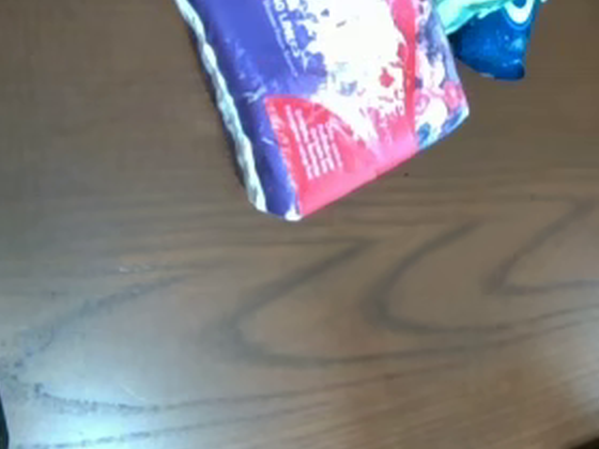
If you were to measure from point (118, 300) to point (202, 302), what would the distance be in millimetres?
45

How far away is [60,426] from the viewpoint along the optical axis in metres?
0.365

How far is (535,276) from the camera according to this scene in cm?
49.3

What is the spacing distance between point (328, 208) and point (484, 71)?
0.126m

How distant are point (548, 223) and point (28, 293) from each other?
13.48 inches

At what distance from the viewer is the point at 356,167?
1.142ft

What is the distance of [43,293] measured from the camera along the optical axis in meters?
0.350

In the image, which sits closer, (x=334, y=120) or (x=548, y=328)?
(x=334, y=120)

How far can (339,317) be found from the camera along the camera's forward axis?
0.426 metres

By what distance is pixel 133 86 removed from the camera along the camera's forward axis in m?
0.349

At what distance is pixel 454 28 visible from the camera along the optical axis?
39.0 cm

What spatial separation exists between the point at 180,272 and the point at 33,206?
0.270 ft

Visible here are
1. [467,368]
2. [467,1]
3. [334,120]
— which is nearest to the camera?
[334,120]

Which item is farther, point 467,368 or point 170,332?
point 467,368

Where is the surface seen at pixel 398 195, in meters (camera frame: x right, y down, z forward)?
(0.062, -0.018, 0.430)

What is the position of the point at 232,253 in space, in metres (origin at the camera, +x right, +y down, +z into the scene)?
(-0.037, 0.015, 0.389)

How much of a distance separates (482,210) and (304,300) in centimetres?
13.9

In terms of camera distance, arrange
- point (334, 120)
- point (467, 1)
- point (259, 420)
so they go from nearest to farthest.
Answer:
point (334, 120) → point (467, 1) → point (259, 420)

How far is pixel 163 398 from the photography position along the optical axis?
386 millimetres

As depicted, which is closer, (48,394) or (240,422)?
(48,394)

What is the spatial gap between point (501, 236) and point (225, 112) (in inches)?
8.91

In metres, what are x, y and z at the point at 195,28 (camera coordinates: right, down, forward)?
(-0.049, -0.093, 0.325)

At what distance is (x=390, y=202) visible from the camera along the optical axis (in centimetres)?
42.8
